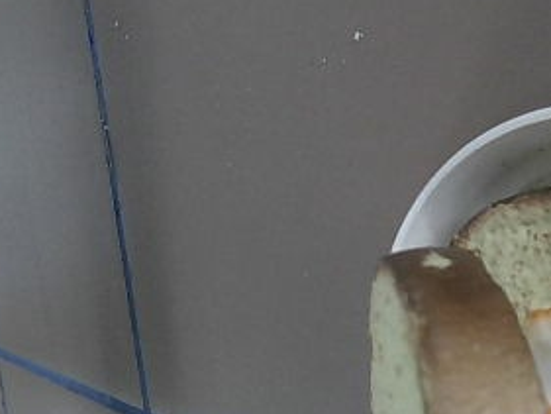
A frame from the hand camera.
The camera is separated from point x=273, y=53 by 391 millimeters.
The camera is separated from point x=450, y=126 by 298 millimeters.
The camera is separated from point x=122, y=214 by 575 millimeters.
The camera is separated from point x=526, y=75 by 265 millimeters.
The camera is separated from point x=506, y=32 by 270 millimeters.
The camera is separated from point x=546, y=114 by 221 millimeters.
